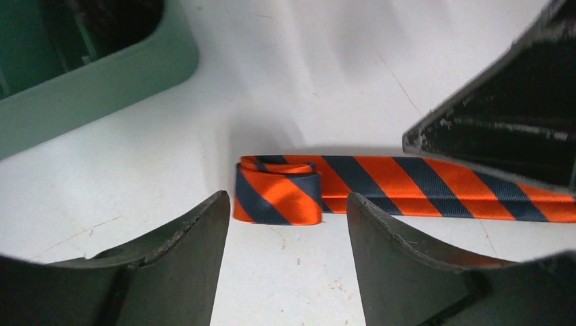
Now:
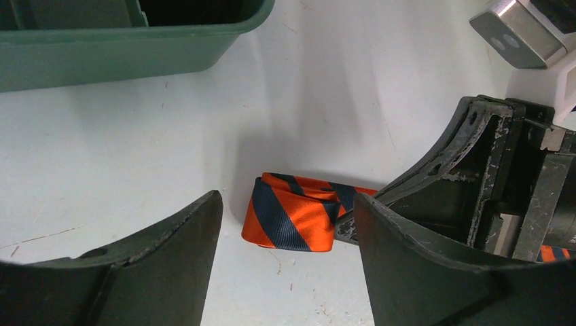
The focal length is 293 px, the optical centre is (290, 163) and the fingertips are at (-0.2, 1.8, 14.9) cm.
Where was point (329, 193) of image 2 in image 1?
[304, 166]
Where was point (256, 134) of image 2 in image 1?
[244, 122]
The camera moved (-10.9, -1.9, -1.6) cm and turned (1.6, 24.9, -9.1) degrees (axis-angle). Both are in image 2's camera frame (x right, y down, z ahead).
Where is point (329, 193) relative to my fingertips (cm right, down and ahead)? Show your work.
Same point in image 1: (304, 166)
Lens distortion: small
Without the rotation = (304, 166) rotated by (-1.6, -24.9, 9.1) degrees = (170, 166)
Parallax in x = 170 - 329 = -159 px
Pixels from centre = 170 - 290 = -120 px
Depth = (focal length · move right - pixels from centre · move ahead) / parallax = (293 · (-10.9) - (-120) · (-1.6)) / (-159) = (-3193.7 - 192) / (-159) = -3385.7 / (-159) = 21.3 cm
Right of the camera = (x - centre x) · depth / focal length = (329 - 290) · 21.3 / 293 = 2.8 cm
Down from the camera = (y - centre y) · depth / focal length = (193 - 163) · 21.3 / 293 = 2.2 cm
Offset = (right, down, depth) - fingertips = (2.8, 2.2, 21.3) - (-0.2, 1.8, 14.9) = (3.0, 0.4, 6.4) cm
Between the fingers? no
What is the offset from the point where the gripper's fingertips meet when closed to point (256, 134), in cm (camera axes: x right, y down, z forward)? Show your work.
Same point in image 1: (244, 122)
Lens distortion: small
Without the rotation = (244, 122) rotated by (-1.6, -24.9, 9.1) degrees = (103, 104)
Parallax in x = 103 - 256 = -153 px
Pixels from centre = 103 - 290 = -187 px
Depth = (focal length · move right - pixels from centre · move ahead) / parallax = (293 · (-10.9) - (-187) · (-1.6)) / (-153) = (-3193.7 - 299.2) / (-153) = -3492.9 / (-153) = 22.8 cm
Right of the camera = (x - centre x) · depth / focal length = (256 - 290) · 22.8 / 293 = -2.6 cm
Down from the camera = (y - centre y) · depth / focal length = (134 - 163) · 22.8 / 293 = -2.3 cm
Offset = (right, down, depth) - fingertips = (-2.6, -2.3, 22.8) - (-0.2, 1.8, 14.9) = (-2.4, -4.1, 7.9) cm
Between the fingers? no
